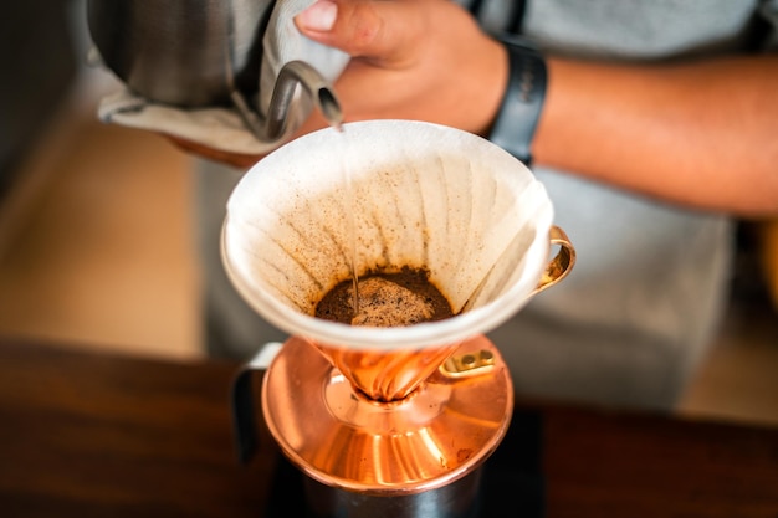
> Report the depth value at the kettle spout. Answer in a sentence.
I'd say 49.4 cm.
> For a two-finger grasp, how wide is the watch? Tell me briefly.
1.9 cm wide.
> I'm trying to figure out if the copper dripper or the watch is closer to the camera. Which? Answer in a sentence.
The copper dripper sits closer.
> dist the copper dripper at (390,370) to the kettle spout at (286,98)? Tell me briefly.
Around 11.3 cm, point to point.
